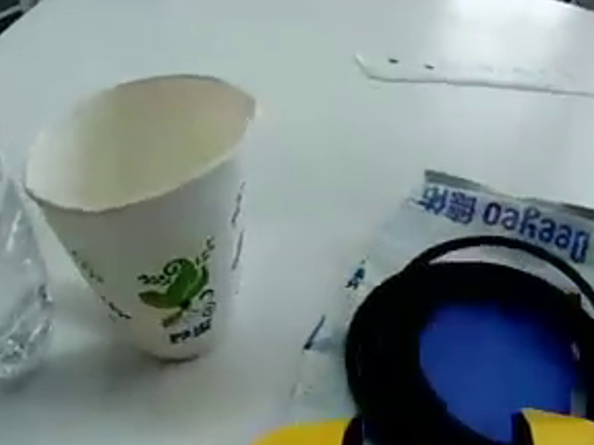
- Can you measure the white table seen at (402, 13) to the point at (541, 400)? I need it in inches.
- It's about 20.1 inches.
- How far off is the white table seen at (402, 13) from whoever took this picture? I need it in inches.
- About 20.1 inches.
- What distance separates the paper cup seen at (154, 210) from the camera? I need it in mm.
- Somewhere near 102 millimeters.
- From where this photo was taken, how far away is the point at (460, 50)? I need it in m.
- Somewhere near 0.422 meters.
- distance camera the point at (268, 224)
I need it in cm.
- Roughly 21.2 centimeters from the viewpoint.
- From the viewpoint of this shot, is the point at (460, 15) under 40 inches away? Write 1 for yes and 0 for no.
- 1
